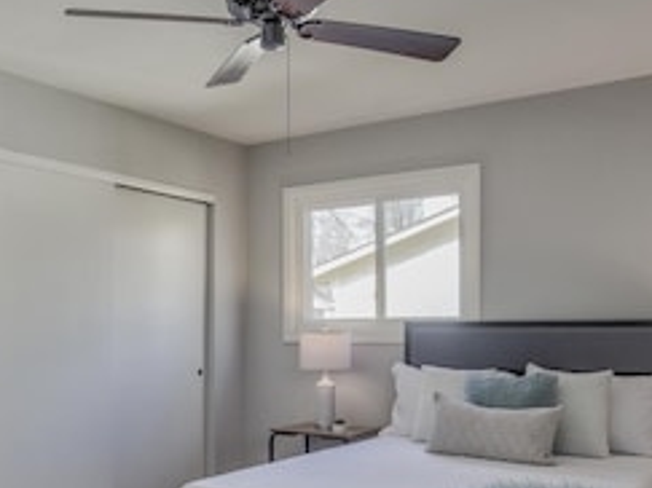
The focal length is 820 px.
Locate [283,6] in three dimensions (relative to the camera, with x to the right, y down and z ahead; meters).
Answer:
(-0.14, -0.70, 2.51)

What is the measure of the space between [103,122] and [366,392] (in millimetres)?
2242

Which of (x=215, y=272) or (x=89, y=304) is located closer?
(x=89, y=304)

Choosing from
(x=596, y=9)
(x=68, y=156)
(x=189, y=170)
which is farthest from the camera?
(x=189, y=170)

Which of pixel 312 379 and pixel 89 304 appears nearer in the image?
pixel 89 304

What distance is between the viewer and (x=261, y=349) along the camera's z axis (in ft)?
18.0

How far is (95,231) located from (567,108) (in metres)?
2.61

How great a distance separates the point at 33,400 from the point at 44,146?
132cm

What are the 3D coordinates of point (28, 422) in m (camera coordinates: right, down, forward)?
(-1.53, 0.91, 3.97)

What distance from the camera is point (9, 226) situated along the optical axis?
3.95 metres

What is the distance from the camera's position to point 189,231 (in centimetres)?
521

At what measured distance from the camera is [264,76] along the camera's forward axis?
166 inches

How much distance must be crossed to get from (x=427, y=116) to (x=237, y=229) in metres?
1.45

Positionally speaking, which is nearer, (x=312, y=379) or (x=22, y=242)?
(x=22, y=242)

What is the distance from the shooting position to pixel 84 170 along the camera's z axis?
14.4ft

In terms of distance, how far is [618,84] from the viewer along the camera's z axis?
447 centimetres

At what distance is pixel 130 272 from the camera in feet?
15.5

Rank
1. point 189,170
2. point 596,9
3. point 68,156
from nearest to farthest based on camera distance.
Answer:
point 596,9 → point 68,156 → point 189,170

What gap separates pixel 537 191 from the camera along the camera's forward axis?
15.1 ft

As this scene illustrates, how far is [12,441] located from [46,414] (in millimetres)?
258

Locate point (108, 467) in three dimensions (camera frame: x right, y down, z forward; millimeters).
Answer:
(-1244, 1278, 4459)

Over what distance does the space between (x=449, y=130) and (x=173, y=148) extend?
1.65 m

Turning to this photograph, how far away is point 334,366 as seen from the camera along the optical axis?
4763 mm
